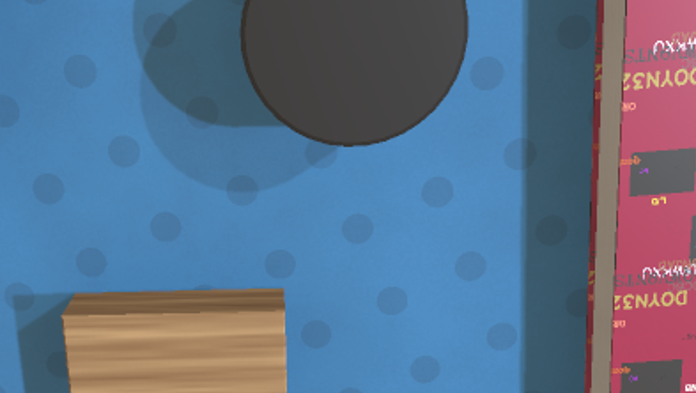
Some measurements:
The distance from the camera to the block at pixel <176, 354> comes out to 8.6 inches.
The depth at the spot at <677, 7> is 8.1 inches.
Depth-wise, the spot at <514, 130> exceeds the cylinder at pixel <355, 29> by 1.5 inches.
